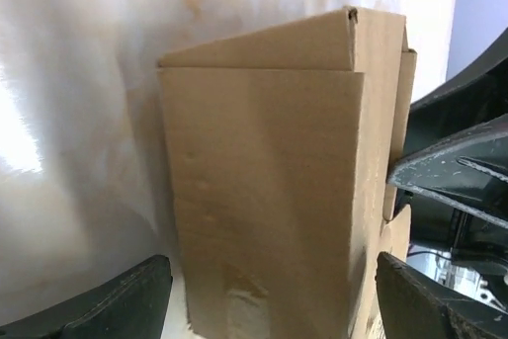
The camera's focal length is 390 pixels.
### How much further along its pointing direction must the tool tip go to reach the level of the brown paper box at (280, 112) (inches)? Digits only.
0.2

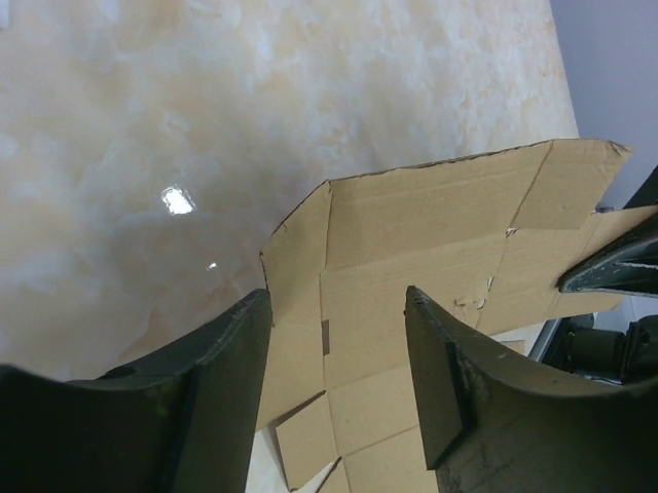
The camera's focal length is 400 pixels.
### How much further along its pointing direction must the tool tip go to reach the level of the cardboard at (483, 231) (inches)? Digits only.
2.3

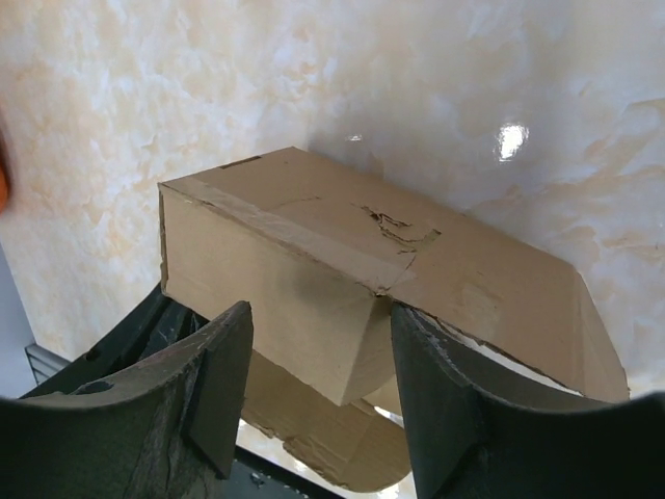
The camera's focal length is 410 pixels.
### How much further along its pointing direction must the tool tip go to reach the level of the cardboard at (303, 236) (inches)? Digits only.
1.1

